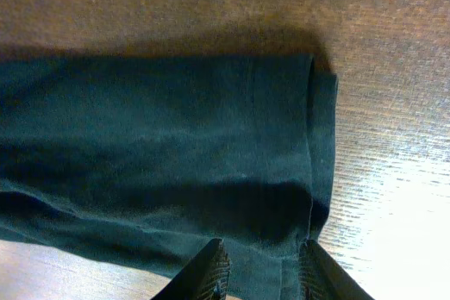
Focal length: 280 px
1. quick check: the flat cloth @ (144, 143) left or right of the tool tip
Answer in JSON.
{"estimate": "left"}
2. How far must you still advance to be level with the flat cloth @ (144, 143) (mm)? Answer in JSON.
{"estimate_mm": 59}
